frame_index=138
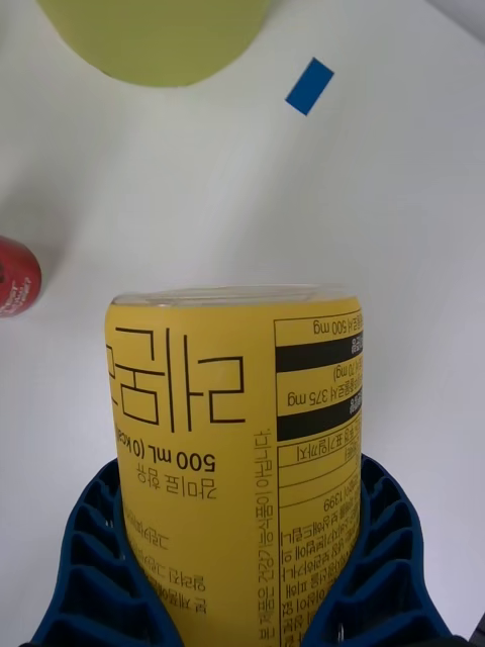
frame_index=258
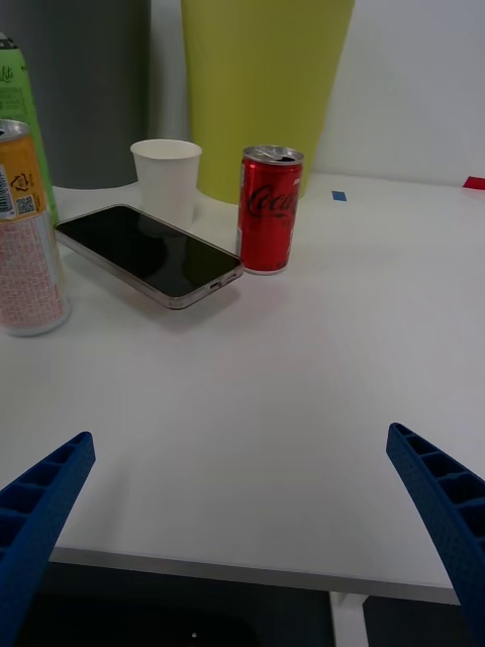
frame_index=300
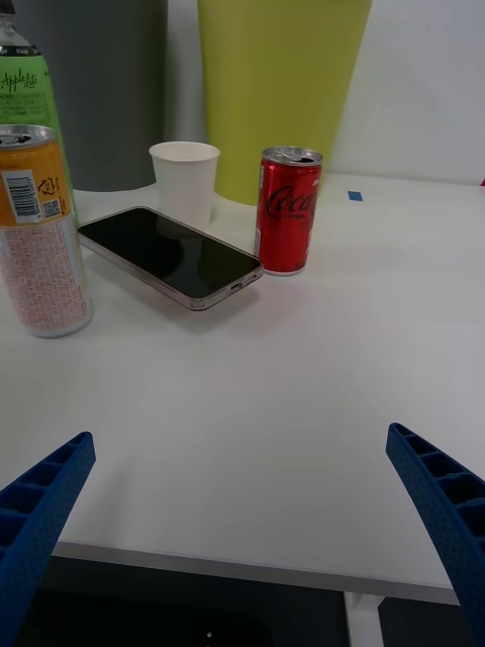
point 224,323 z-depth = 12 inches.
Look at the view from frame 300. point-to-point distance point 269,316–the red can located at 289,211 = 4 inches.
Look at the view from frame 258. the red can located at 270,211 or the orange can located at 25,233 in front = The orange can.
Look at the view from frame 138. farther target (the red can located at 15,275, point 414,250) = Point 414,250.
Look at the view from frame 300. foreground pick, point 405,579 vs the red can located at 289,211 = Point 405,579.
